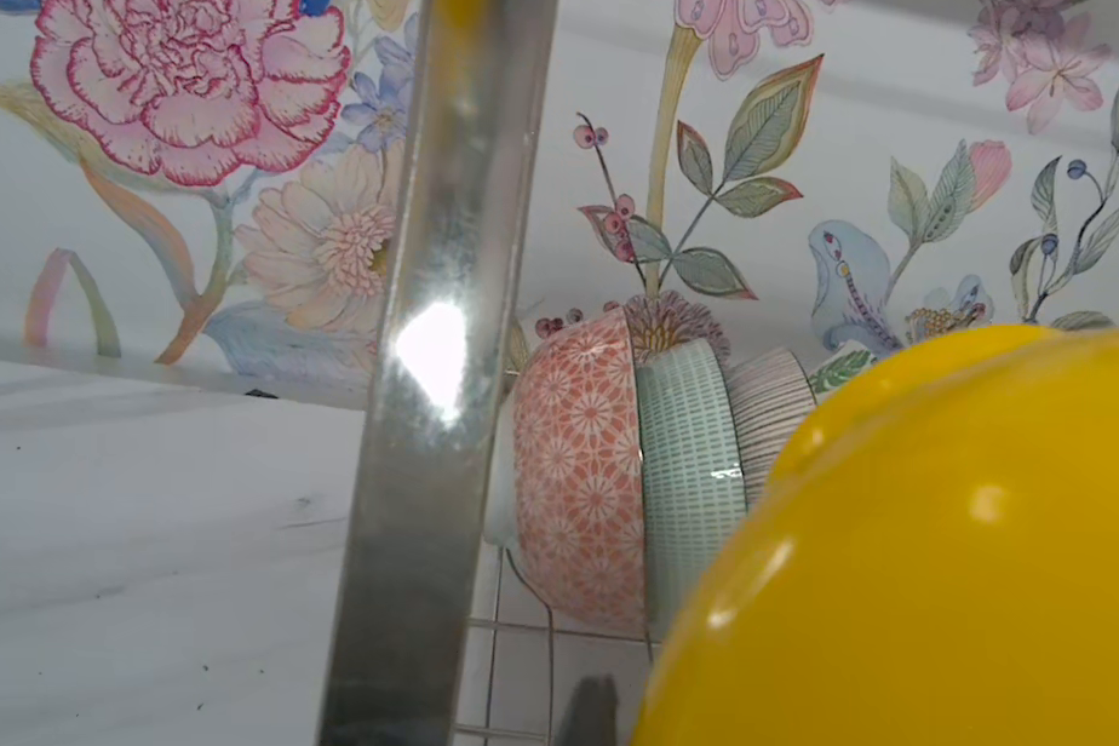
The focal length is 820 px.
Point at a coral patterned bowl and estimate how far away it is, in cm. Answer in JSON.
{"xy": [573, 407], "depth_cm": 27.6}
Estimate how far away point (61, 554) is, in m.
0.332
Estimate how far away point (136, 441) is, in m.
0.400
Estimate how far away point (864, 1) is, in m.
0.465
